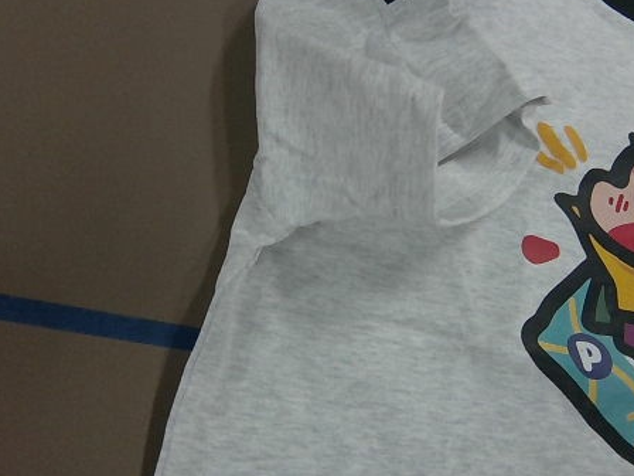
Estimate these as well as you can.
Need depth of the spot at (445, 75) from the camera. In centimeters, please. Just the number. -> 32.8
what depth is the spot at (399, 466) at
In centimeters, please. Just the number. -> 29.0
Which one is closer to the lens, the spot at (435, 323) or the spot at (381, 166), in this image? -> spot at (381, 166)
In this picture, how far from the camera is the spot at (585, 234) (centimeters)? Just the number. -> 35.7
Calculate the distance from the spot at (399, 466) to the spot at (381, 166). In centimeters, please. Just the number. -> 13.1
